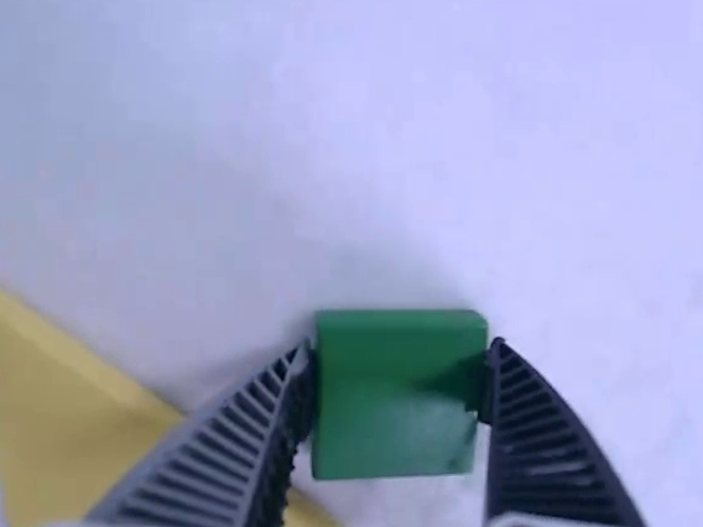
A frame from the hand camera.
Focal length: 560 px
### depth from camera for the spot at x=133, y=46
around 108 mm

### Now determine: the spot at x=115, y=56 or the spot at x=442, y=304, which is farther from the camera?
the spot at x=442, y=304

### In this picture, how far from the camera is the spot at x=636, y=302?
around 136 mm

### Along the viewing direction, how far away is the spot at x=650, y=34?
around 117 mm

